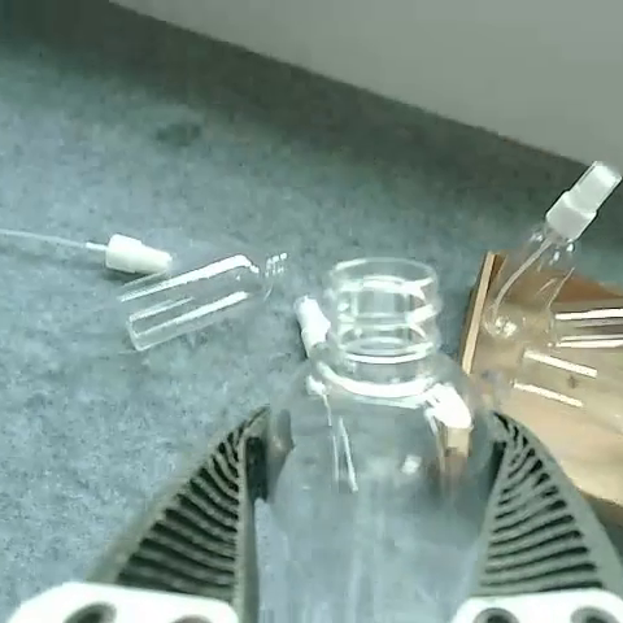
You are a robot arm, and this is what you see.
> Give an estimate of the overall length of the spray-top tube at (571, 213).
~45 mm.
